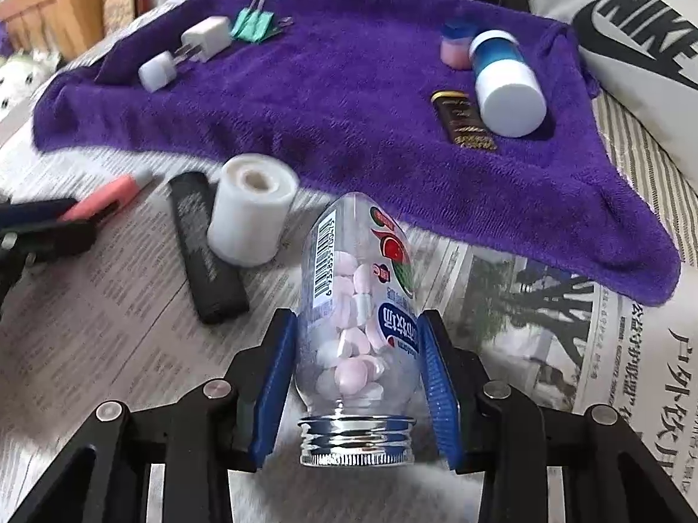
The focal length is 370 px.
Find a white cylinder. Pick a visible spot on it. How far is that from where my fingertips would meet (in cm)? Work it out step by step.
Where the fingertips would meet: at (360, 327), depth ~ 12.9 cm
White cylinder: at (258, 187), depth ~ 13.1 cm
Forward = object depth - fingertip depth = 13.1 - 12.9 = 0.2 cm
Right of the fingertips ~ -3.7 cm
Down from the fingertips ~ -5.1 cm
Total distance = sqrt(forward**2 + right**2 + down**2) = sqrt(0.2**2 + (-3.7)**2 + (-5.1)**2) = 6.3 cm
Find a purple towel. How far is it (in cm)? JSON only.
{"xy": [331, 98], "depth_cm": 20.6}
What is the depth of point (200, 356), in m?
0.118
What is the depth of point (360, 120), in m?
0.192
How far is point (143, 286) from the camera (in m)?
0.135
